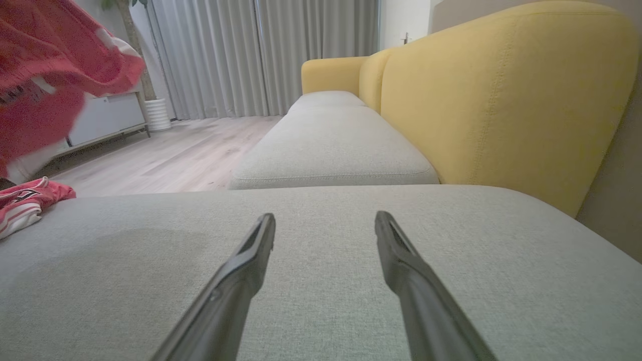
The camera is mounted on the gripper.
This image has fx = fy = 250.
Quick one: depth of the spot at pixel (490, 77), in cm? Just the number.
47.0

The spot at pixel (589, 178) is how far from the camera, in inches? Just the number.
20.1

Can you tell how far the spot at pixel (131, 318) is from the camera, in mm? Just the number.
207

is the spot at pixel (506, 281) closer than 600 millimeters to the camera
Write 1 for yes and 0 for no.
1

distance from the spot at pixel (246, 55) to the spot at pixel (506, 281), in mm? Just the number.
3905

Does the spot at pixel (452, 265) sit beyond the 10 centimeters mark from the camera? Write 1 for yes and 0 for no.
1

